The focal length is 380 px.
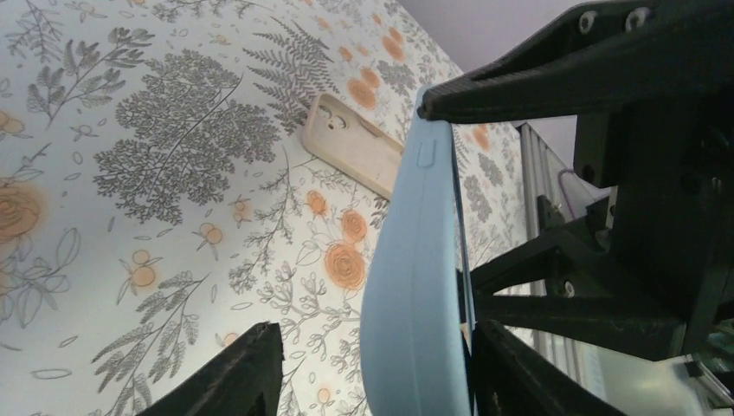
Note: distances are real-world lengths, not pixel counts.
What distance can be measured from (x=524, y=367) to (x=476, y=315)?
0.271 feet

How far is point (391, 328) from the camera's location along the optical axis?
0.06 metres

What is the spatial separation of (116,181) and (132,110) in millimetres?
54

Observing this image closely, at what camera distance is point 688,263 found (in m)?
0.12

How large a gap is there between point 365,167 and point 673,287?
267 millimetres

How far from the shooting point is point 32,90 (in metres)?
0.21

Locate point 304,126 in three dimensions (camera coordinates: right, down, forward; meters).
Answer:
(-0.058, -0.073, 0.337)

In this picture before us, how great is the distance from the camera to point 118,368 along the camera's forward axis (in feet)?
0.58

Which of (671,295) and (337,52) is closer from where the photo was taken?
(671,295)

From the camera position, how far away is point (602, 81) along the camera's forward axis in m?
0.10

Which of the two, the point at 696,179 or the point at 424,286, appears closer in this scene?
the point at 424,286

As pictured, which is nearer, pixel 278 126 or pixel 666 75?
pixel 666 75

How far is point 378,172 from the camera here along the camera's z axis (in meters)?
0.37

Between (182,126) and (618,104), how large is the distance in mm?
252

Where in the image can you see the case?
(415,286)

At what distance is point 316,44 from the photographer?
0.41m

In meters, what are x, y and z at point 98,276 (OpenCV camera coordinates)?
(-0.137, 0.035, 0.188)

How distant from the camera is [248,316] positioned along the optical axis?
23.0 centimetres
